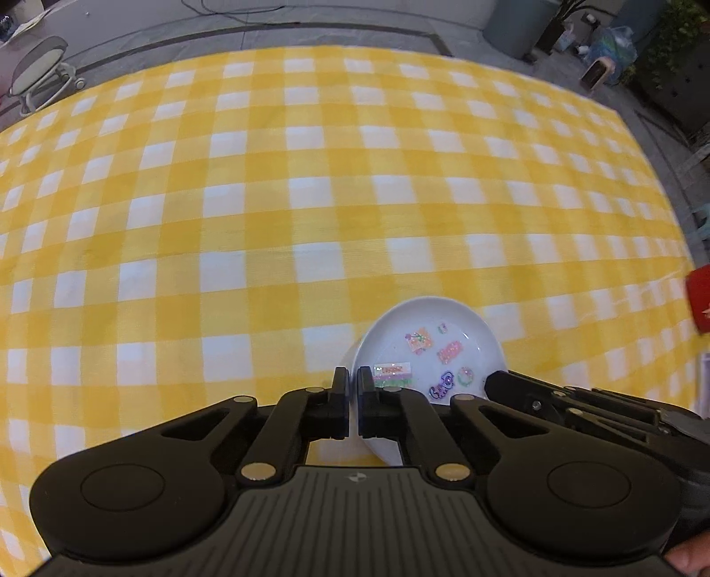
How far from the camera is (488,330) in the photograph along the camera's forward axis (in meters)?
0.184

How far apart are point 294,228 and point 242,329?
0.073 m

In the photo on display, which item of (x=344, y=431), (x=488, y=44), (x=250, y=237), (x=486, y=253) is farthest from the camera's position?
(x=488, y=44)

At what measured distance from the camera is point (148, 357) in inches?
6.65

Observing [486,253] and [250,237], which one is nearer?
[250,237]

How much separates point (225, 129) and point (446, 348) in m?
0.230

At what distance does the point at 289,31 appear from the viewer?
2.923 feet

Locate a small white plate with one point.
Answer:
[433,328]

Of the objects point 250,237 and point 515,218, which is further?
point 515,218

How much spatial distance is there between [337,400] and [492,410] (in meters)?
0.051

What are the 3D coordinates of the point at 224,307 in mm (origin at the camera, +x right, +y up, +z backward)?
(-78, -7, -187)

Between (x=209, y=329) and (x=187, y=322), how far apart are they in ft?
0.050

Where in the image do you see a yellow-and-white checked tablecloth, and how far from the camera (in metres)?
(310, 199), 0.218 metres

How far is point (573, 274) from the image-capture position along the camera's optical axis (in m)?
0.240

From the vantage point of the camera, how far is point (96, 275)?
17.6 centimetres

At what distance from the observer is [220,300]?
0.187 m

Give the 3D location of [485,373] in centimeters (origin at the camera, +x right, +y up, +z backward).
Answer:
(7.7, -4.6, -18.3)

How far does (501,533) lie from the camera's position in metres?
0.041

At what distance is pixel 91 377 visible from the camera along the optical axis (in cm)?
15.6
